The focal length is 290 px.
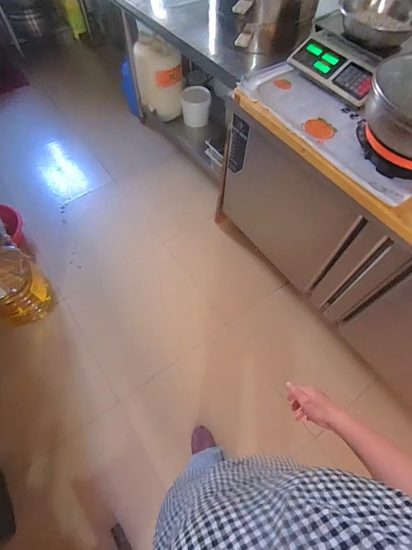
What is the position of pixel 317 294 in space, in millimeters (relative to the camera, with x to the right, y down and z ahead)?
(460, 80, 1193)

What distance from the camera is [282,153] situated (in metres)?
0.934

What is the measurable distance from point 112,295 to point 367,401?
1.231 m

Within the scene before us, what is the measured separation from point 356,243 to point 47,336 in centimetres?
131.7

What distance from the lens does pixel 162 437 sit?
3.677ft

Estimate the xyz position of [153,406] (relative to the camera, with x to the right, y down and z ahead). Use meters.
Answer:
(-0.209, 0.522, 1.154)

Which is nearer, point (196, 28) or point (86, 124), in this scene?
point (196, 28)

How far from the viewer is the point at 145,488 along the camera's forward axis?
3.422 feet

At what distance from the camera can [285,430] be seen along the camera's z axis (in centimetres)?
116.4

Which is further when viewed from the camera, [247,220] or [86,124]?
[86,124]

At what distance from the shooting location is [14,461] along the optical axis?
3.735 ft

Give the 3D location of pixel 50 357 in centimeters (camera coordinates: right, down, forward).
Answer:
(-69.9, 37.2, 130.6)

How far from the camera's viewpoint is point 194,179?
180.9cm

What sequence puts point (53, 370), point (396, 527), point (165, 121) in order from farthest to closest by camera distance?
1. point (165, 121)
2. point (53, 370)
3. point (396, 527)

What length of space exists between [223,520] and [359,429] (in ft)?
0.931

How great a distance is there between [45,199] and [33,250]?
1.146ft

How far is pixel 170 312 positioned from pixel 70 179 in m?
1.047

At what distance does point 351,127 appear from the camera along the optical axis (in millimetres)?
824

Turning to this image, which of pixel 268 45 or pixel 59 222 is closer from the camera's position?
pixel 268 45

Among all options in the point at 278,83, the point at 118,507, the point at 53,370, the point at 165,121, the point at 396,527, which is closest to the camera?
the point at 396,527

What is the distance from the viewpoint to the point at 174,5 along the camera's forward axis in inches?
49.91

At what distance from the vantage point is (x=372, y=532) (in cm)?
20.1

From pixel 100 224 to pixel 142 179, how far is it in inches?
15.50
